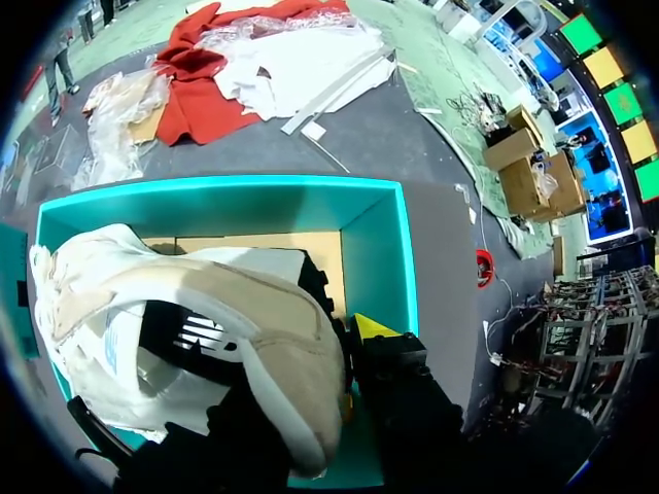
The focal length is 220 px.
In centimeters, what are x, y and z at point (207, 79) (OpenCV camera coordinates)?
(-82.7, -104.6, 98.7)

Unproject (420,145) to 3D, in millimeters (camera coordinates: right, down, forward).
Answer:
(641, -665, 1392)

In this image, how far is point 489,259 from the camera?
1202 millimetres

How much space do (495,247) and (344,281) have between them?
5.999ft

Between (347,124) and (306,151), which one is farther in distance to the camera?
(347,124)

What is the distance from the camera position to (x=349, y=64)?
51.74 inches

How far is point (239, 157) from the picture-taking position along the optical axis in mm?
1022

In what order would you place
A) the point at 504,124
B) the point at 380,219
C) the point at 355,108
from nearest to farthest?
the point at 380,219
the point at 355,108
the point at 504,124

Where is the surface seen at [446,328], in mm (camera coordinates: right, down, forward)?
(194, 155, 311)

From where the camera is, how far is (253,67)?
1.035 meters

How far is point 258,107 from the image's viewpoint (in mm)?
1060

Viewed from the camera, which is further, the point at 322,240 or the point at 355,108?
the point at 355,108

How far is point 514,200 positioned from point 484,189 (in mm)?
437

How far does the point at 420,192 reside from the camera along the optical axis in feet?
1.122

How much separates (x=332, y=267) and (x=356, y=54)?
6.272 feet

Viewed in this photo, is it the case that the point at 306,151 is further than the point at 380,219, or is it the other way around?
the point at 306,151

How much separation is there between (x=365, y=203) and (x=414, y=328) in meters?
0.107

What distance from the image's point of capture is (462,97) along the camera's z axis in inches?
70.93

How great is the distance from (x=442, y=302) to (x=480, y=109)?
281.7 cm

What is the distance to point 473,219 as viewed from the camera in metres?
1.421

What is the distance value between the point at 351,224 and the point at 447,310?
0.235 meters

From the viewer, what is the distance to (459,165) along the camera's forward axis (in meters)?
1.491

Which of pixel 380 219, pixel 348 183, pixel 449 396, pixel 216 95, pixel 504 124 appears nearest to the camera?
pixel 348 183
